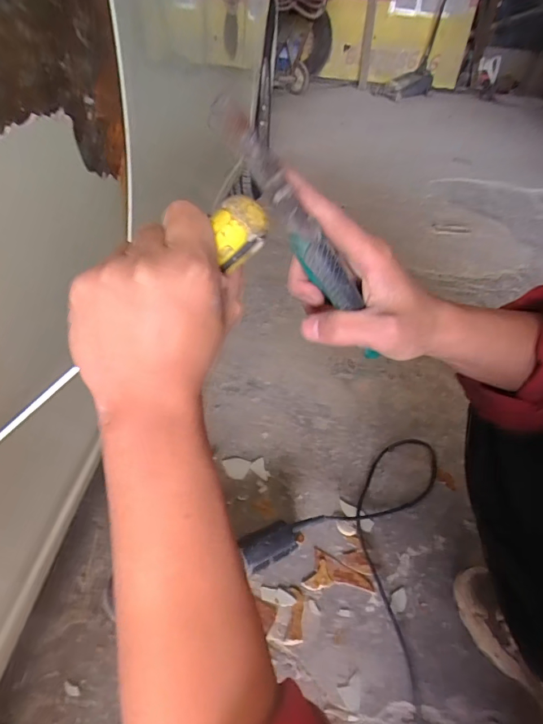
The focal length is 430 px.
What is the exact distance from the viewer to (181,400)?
0.23 meters

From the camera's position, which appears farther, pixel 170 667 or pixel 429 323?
pixel 429 323

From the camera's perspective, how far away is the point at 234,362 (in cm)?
104.9

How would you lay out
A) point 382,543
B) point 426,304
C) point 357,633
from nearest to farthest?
1. point 426,304
2. point 357,633
3. point 382,543

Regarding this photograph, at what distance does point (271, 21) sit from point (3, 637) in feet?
6.32

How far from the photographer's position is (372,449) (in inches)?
35.04

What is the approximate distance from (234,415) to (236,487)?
0.18 metres

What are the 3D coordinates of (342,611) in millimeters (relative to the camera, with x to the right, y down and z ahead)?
(108, 379, 658)

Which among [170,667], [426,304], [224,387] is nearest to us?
[170,667]

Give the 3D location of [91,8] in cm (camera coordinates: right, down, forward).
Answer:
(-13.0, -25.5, 31.4)

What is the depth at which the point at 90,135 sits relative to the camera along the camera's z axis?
1.102 feet

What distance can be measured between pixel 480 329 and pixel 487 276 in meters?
1.35

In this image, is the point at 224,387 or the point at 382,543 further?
the point at 224,387

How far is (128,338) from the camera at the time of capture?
0.719ft

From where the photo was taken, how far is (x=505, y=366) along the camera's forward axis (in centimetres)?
34.0

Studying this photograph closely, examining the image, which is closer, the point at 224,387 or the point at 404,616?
the point at 404,616

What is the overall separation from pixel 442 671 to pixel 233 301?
0.63 metres

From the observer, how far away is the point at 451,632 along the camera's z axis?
643mm

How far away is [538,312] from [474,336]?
0.334 feet

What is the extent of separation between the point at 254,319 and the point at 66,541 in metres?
0.71

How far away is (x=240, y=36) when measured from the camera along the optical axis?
1.90 meters

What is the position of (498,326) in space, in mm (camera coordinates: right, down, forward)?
(171, -27, 326)

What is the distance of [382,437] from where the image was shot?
91.9 cm
